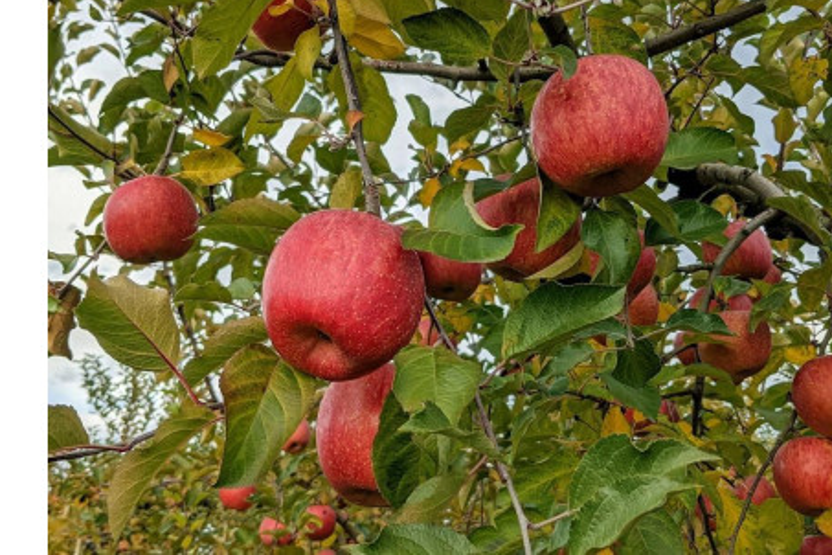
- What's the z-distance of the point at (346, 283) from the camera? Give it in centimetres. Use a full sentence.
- The z-distance from the camera to the point at (346, 283) is 57.0cm.
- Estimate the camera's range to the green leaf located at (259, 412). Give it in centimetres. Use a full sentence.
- The estimated depth of the green leaf located at (259, 412) from the camera is 58.5cm.
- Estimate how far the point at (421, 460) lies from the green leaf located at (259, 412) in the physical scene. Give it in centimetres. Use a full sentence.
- Between the green leaf located at (259, 412) and the point at (421, 460), the distance is 9.2cm.
